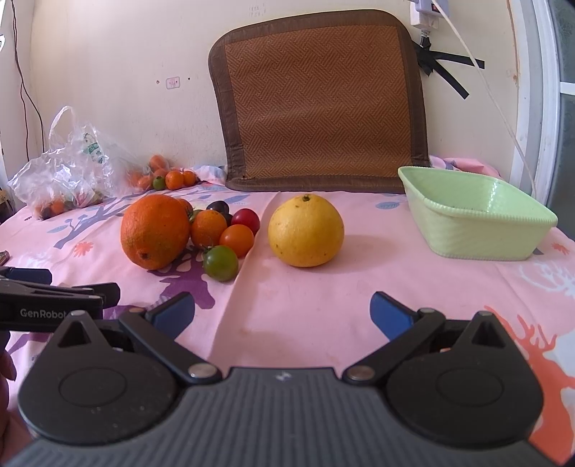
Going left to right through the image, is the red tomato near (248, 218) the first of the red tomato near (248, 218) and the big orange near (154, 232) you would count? no
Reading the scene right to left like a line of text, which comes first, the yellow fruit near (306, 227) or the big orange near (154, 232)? the yellow fruit
